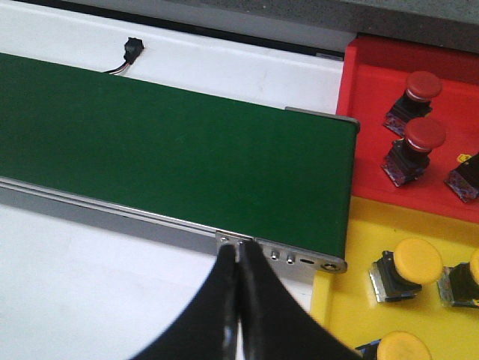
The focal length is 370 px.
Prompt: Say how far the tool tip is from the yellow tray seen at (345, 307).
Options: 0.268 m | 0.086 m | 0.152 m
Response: 0.268 m

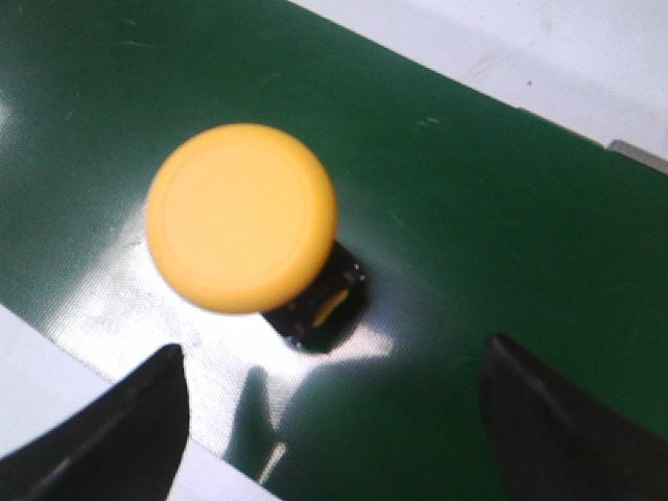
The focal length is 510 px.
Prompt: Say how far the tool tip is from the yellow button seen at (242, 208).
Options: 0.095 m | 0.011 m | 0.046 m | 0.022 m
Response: 0.046 m

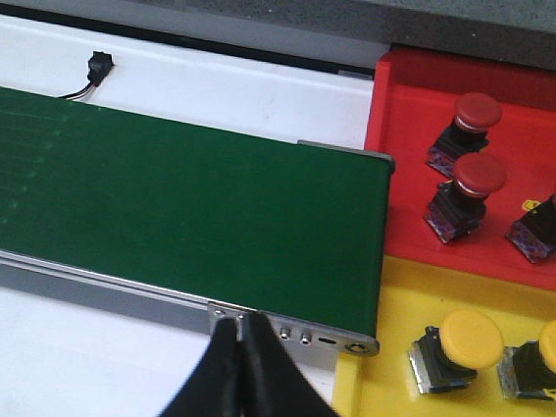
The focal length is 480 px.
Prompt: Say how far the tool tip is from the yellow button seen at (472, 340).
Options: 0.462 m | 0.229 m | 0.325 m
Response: 0.229 m

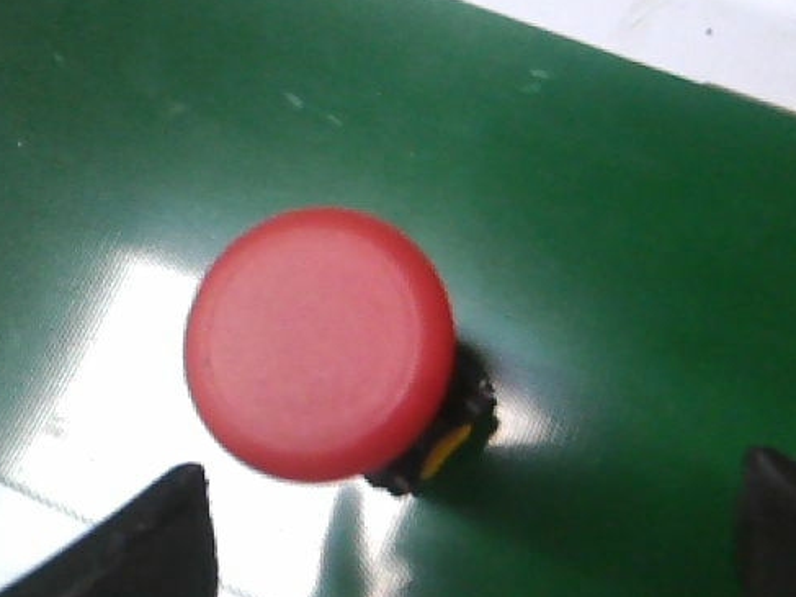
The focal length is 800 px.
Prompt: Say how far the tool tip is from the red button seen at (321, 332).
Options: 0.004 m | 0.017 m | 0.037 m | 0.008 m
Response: 0.037 m

